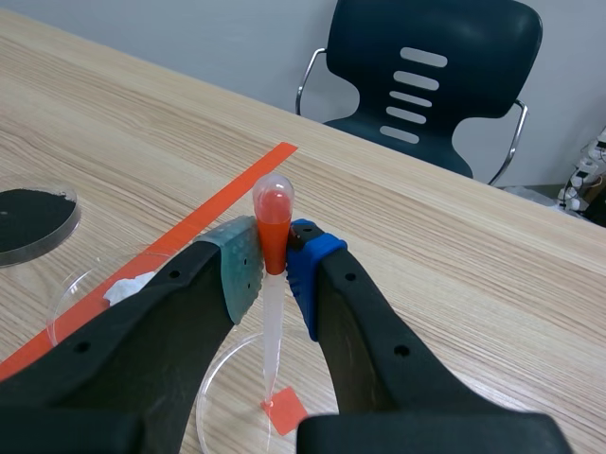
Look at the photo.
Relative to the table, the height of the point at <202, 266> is 141 millimetres.
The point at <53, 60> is 0 millimetres above the table.
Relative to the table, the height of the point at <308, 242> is 140 millimetres.
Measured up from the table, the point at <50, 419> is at 163 millimetres.
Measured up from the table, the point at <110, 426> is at 164 millimetres.
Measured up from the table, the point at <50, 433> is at 164 millimetres.
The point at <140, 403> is 136 millimetres above the table.
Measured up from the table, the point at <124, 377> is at 146 millimetres.
